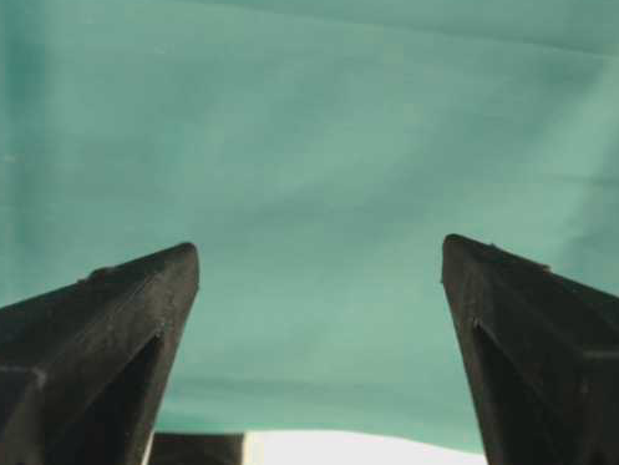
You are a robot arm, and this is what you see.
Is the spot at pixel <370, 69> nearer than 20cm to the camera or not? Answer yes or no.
No
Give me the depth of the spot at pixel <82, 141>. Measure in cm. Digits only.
37.1
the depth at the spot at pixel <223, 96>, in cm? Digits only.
35.8
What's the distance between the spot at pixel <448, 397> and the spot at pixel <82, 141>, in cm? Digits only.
22.7
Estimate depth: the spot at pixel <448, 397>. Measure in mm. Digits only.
429
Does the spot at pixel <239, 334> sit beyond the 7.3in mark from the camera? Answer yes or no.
Yes
